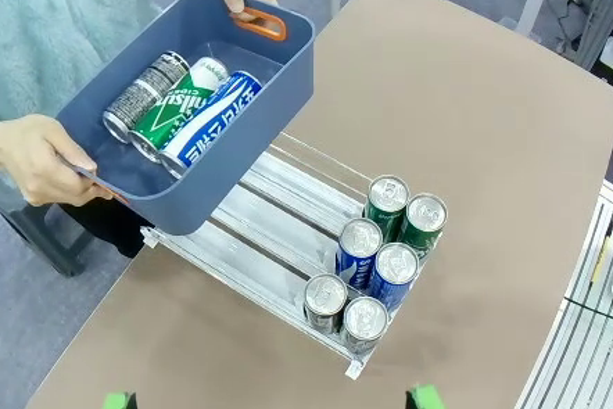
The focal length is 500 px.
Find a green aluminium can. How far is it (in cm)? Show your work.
Pixel: (387, 197)
Edge pixels: (367, 204), (404, 214)
Size in the image = √((404 - 367)² + (214 - 204)²) = 38 px
True size ≈ 4.8 cm
Depth = focal length × true size / size in the image = 500 × 4.8 / 38 = 63.2 cm
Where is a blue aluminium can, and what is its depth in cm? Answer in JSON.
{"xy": [183, 142], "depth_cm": 51.7}
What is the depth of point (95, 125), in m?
0.562
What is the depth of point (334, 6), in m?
1.330
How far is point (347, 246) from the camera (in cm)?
58.2
